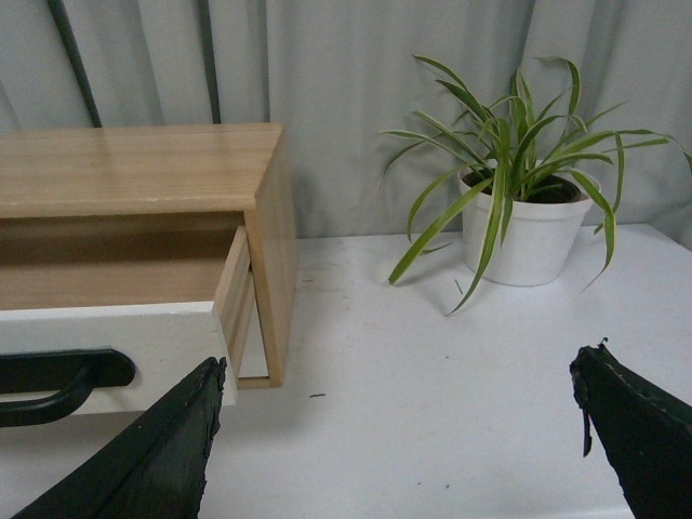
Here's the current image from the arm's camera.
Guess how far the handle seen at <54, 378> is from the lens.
243 mm
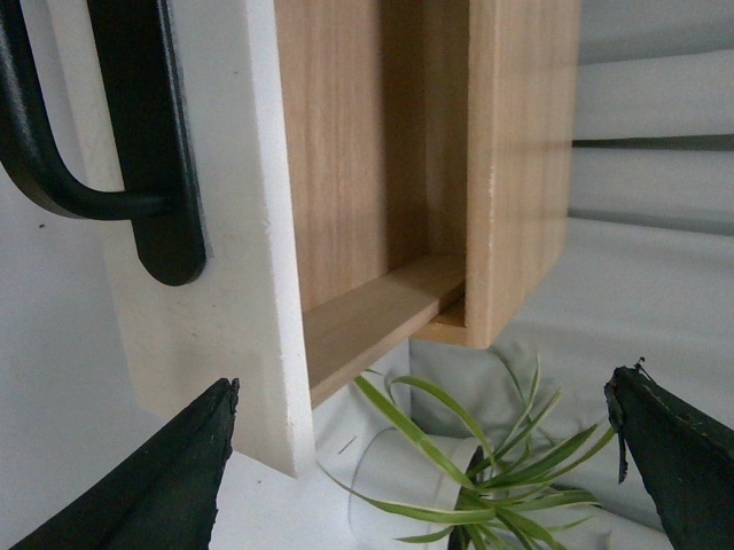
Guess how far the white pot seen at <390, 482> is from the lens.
518 mm
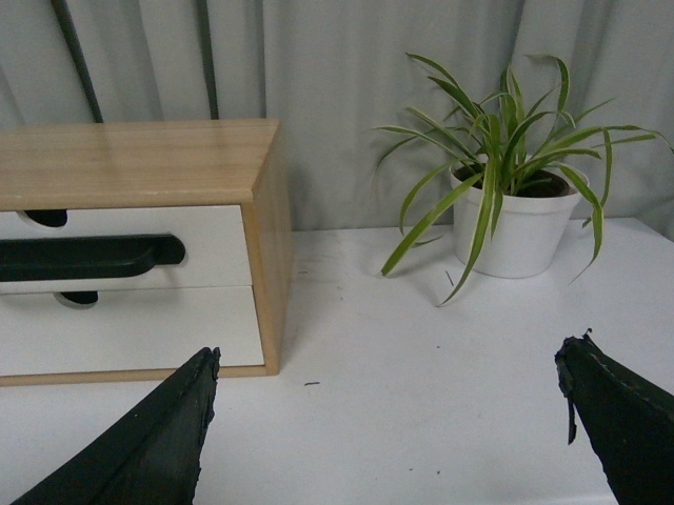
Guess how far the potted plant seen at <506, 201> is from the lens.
519 mm
